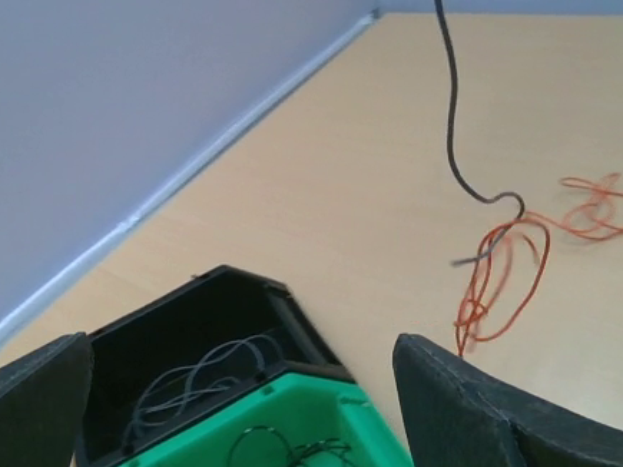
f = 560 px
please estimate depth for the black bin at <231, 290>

Around 42.3cm.

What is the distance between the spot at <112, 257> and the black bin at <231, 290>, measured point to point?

Around 23.2cm.

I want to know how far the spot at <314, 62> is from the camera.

Around 84.1cm.

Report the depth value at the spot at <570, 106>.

Around 60.3cm.

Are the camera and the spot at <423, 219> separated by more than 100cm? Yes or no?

No.

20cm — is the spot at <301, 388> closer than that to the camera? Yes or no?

No.

